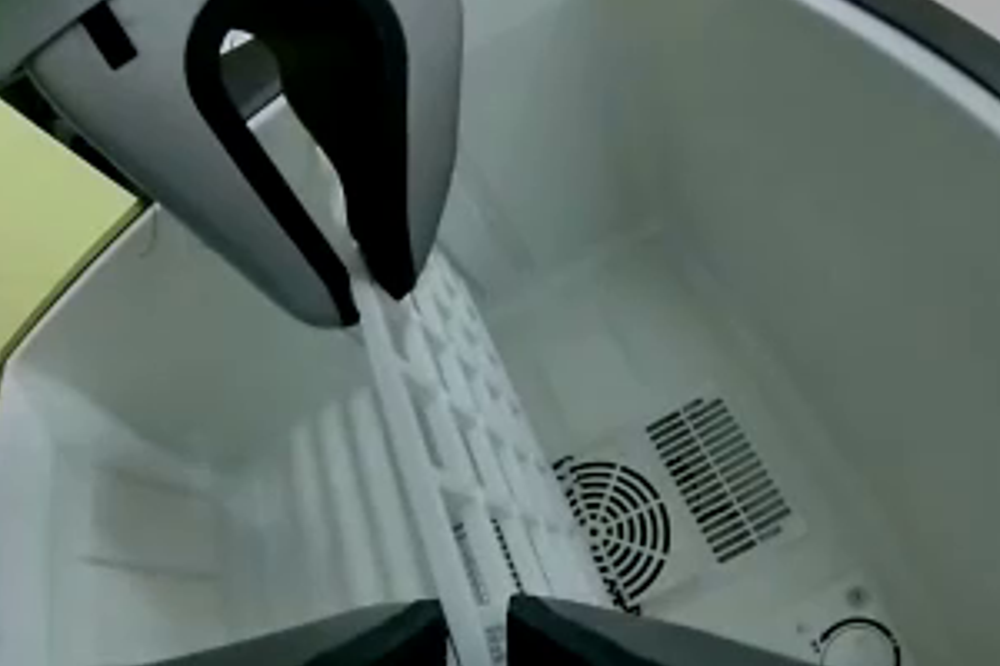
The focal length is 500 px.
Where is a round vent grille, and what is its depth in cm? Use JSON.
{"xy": [618, 511], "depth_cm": 27.0}
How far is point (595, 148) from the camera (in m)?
0.274
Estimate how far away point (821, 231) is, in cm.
16.3
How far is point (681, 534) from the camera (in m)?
0.253
